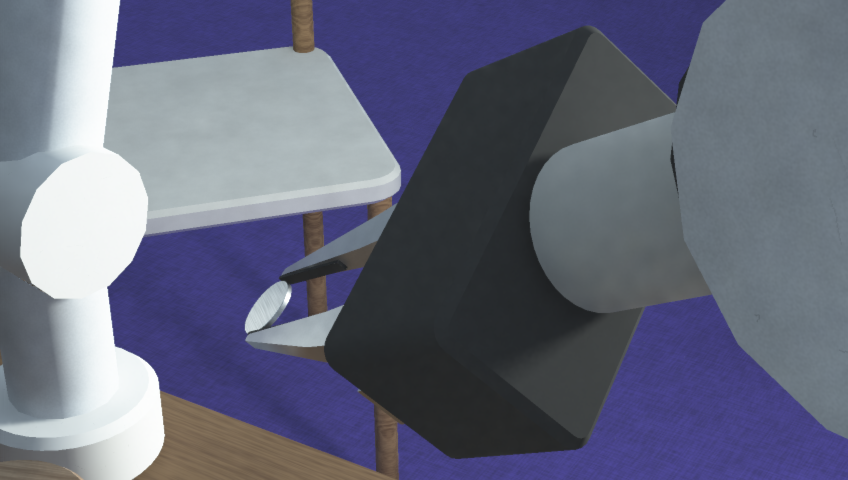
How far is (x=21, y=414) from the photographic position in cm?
69.6

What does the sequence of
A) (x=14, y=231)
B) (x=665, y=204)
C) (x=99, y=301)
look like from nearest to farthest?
(x=665, y=204) → (x=14, y=231) → (x=99, y=301)

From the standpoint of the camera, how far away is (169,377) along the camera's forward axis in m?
2.222

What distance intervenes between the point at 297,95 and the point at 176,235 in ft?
2.349

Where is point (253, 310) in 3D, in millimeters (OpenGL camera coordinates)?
(-64, -26, -591)

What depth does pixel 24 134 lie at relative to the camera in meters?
0.634

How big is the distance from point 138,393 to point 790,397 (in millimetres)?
1589

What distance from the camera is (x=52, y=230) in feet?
2.081

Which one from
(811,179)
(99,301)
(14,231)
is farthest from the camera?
(99,301)

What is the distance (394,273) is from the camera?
44.4cm

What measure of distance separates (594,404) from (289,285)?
0.594 ft

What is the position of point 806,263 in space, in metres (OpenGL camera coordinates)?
(0.074, -0.005, -0.307)

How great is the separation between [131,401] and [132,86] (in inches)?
51.64

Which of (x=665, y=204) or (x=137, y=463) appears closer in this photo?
(x=665, y=204)

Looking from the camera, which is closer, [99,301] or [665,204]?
[665,204]

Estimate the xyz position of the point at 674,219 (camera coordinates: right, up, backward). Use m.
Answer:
(0.060, 0.005, -0.381)

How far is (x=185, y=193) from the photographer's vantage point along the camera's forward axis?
171.0 cm

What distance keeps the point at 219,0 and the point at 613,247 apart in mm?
3229

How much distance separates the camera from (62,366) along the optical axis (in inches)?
26.79

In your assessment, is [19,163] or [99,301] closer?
[19,163]

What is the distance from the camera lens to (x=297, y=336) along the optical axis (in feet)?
1.759

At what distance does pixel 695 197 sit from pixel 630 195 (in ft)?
0.236

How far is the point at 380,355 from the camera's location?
1.408ft
